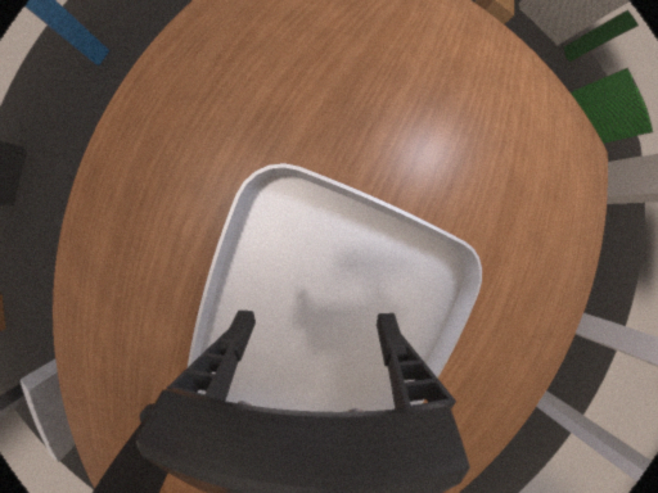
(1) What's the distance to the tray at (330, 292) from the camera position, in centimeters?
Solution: about 25.2 centimeters
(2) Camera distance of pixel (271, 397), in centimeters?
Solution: about 25.4 centimeters
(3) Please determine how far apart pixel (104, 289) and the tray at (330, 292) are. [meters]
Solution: about 0.312 meters
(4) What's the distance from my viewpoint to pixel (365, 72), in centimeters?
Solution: about 24.3 centimeters
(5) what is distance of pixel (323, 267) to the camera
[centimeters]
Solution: about 25.0 centimeters
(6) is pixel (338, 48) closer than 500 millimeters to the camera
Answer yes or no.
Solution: yes
